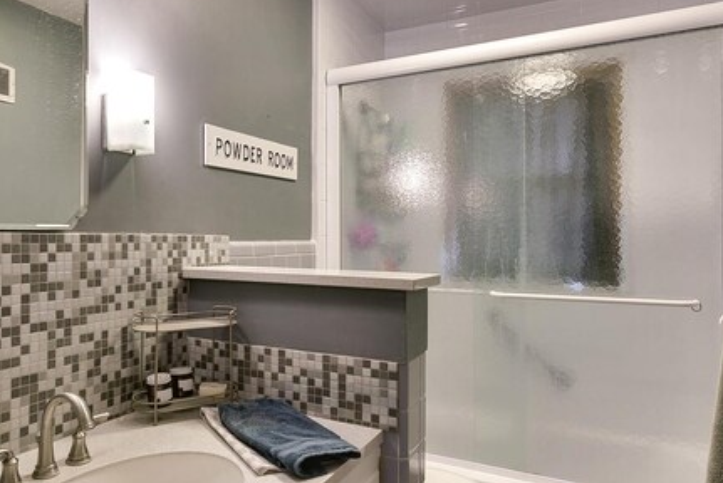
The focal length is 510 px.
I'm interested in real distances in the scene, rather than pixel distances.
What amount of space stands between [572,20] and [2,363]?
2.88 m

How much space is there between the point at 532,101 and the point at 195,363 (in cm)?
163

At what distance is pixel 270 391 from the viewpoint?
1.25 m

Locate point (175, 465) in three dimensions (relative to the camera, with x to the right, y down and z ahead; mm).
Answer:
(-383, 460, 979)

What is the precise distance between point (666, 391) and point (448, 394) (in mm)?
770

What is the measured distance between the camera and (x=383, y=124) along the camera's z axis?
238cm

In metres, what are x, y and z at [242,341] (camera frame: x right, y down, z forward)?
(-0.32, 0.26, 1.30)

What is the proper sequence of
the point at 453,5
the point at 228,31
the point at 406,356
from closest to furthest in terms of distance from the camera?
1. the point at 406,356
2. the point at 228,31
3. the point at 453,5

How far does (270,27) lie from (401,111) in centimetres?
68

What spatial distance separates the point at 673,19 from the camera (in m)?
1.93

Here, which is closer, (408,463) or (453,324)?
(408,463)

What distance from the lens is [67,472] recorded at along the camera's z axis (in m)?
0.86

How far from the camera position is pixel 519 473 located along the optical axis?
6.77 feet

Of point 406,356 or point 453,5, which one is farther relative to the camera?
point 453,5

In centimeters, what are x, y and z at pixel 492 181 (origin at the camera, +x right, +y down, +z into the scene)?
(52, -24, 219)

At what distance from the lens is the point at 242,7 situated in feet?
6.03

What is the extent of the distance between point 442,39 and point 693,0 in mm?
1116

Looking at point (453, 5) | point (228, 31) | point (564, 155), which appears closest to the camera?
point (228, 31)

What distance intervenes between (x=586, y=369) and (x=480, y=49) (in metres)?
1.33

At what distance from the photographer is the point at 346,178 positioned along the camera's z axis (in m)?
2.43

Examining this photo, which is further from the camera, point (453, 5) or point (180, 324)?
point (453, 5)

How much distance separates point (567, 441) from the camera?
2.06m

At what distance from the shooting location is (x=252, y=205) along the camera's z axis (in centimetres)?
186
